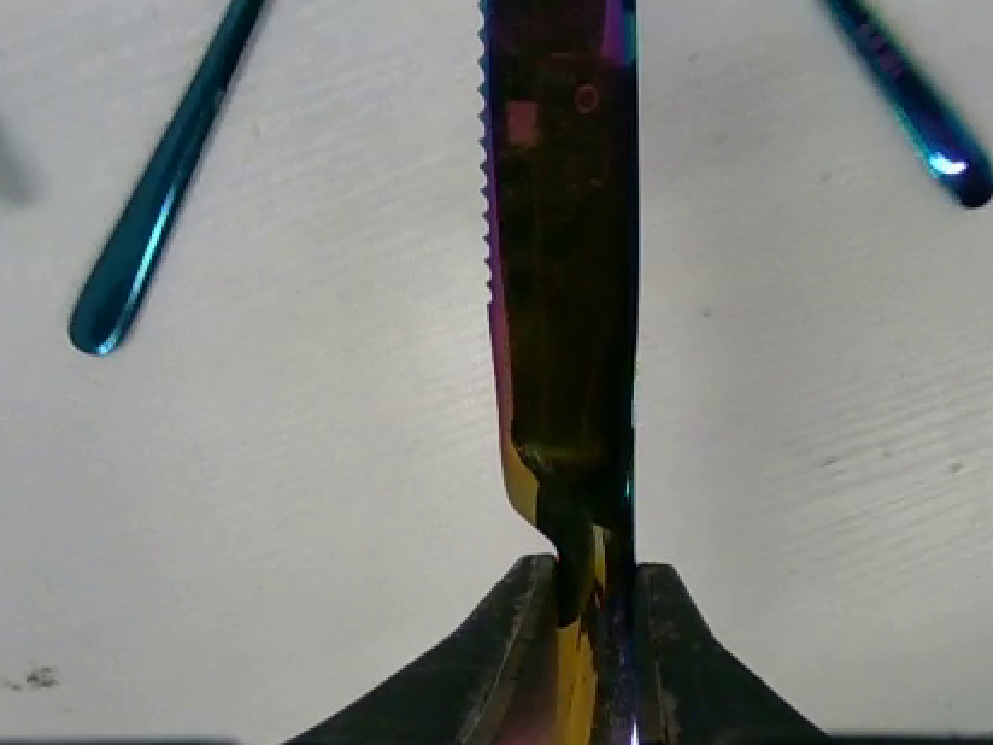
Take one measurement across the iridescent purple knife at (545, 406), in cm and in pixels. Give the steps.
Actual size: about 1.9 cm
Edge pixels: (496, 407), (631, 405)
Apparent size = sqrt((631 - 496)^2 + (407 - 405)^2) = 135 px
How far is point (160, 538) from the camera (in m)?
0.227
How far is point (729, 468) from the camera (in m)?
0.240
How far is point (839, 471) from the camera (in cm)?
24.5
